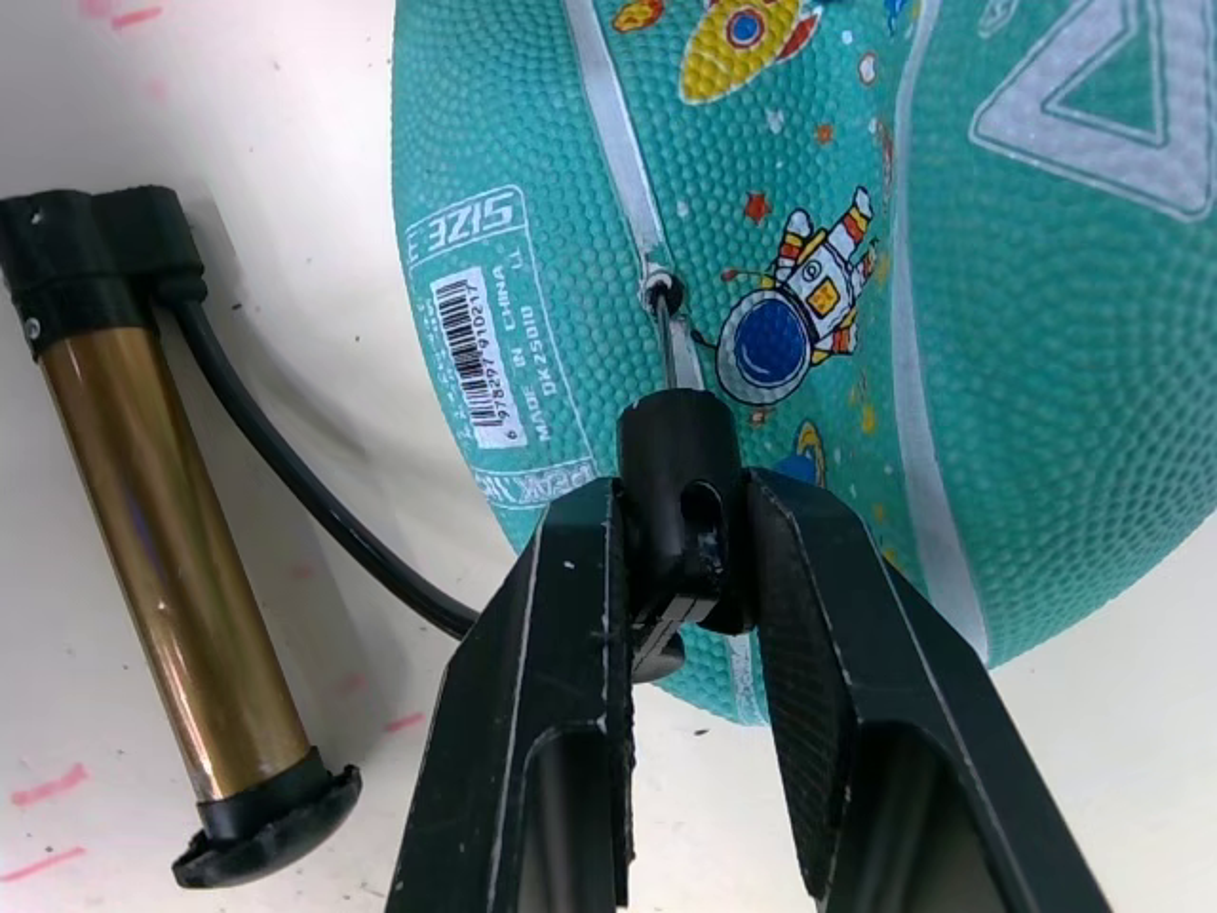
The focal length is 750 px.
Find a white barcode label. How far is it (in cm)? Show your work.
Position in the image: (463, 305)
Endpoints: (454, 274), (500, 447)
Size in the image = √((500 − 454)² + (447 − 274)²) = 179 px
True size ≈ 3.2 cm
Distance = focal length × true size ÷ size in the image = 750 × 3.2 ÷ 179 = 13.4 cm
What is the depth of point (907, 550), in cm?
11.0
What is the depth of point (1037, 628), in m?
0.110
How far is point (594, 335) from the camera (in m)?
0.123
